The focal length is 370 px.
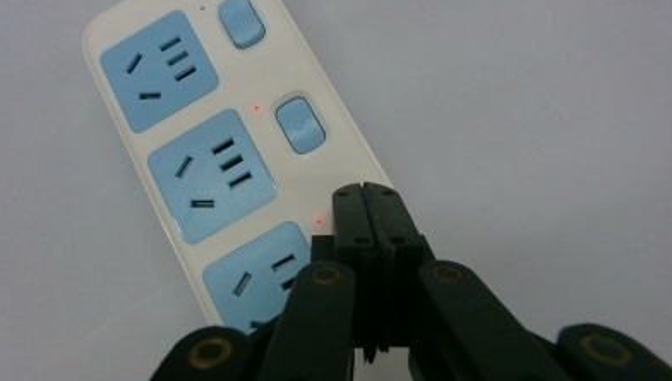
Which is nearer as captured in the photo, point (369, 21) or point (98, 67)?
point (98, 67)

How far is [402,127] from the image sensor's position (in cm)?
14.5

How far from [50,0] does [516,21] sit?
20.5 centimetres

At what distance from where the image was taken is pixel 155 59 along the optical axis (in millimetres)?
127

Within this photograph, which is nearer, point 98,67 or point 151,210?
point 98,67

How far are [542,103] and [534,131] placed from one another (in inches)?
0.45

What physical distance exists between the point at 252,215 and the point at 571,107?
12.4cm

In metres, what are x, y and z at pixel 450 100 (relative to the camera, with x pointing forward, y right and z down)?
(0.145, 0.044, -0.035)

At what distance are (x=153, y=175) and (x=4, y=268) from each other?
93 mm

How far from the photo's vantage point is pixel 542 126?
0.14 metres

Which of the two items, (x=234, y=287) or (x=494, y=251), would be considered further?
(x=494, y=251)

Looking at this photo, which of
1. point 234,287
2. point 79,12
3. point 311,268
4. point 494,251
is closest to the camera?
point 311,268

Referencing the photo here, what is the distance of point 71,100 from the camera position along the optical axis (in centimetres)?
16.1

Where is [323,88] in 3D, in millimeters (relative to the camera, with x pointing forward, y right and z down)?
(121, -4, -33)

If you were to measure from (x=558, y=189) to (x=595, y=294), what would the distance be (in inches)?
1.54

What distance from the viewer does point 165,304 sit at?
14.5cm

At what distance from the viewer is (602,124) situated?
0.14m

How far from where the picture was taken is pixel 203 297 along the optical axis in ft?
0.38

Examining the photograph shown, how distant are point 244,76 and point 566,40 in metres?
0.12

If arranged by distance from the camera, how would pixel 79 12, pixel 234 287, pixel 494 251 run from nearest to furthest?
pixel 234 287 < pixel 494 251 < pixel 79 12

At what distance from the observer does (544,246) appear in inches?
5.34

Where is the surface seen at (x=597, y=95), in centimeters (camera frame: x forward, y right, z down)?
(14.1, 9.9, -3.6)

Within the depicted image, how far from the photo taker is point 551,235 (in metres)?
0.14
